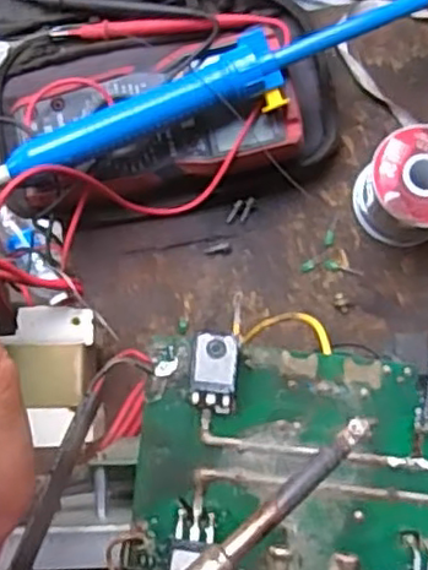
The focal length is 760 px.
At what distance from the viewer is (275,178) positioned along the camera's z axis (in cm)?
51.3

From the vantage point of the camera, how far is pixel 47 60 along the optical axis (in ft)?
1.701

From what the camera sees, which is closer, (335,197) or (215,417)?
(215,417)

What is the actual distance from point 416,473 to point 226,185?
264 mm

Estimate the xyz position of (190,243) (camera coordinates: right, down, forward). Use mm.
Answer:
(-16, -29, 521)

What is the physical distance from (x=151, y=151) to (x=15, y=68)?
124 millimetres

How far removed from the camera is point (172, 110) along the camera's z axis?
0.452 meters

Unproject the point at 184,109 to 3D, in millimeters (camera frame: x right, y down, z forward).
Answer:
(-18, -107, 454)

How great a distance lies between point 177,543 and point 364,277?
0.933ft

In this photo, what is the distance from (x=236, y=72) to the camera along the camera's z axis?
454mm

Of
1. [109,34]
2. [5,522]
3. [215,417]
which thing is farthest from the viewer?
[109,34]

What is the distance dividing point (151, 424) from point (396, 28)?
0.377m

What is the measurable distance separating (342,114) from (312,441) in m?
0.311

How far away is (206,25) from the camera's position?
49.9cm

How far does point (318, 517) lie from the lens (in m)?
0.287

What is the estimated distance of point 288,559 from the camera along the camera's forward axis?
287 mm

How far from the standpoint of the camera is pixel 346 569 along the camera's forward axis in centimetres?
28.7

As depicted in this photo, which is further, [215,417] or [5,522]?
[215,417]

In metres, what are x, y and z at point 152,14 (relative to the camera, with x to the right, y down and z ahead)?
(-0.042, -0.187, 0.508)

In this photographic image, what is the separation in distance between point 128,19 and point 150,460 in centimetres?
33.8

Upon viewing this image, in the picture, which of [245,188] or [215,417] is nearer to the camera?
[215,417]

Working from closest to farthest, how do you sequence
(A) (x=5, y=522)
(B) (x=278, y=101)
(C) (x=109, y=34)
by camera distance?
(A) (x=5, y=522) < (B) (x=278, y=101) < (C) (x=109, y=34)

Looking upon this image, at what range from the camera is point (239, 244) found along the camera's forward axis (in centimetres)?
52.2
